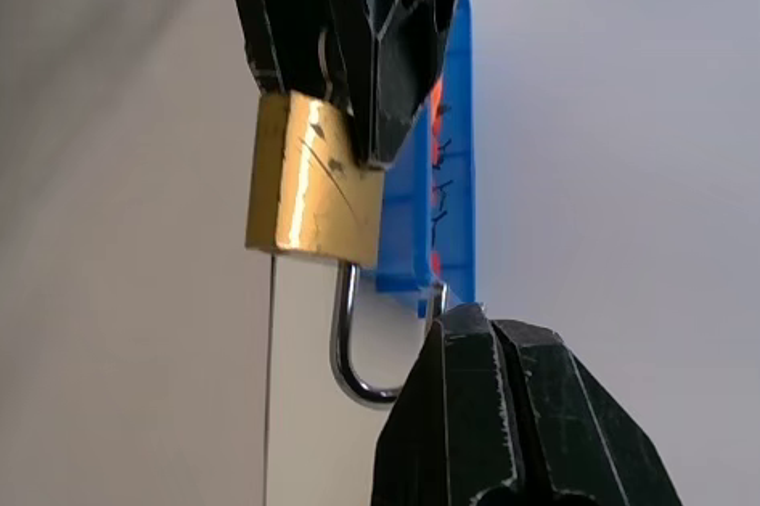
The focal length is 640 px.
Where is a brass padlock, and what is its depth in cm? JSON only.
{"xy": [315, 204], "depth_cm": 9.3}
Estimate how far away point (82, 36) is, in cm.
19.8
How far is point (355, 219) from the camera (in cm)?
10.1
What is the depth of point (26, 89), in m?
0.178
